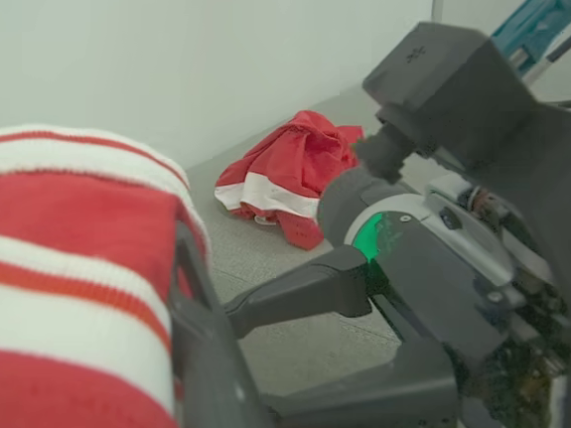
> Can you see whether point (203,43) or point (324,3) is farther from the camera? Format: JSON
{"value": "point (324,3)"}
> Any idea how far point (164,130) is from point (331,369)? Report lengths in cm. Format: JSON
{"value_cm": 48.4}
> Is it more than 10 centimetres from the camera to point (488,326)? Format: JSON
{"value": true}
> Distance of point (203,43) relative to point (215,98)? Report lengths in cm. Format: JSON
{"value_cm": 10.8}
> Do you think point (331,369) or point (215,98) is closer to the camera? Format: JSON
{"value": "point (331,369)"}
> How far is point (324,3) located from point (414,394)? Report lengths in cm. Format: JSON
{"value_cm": 111.1}
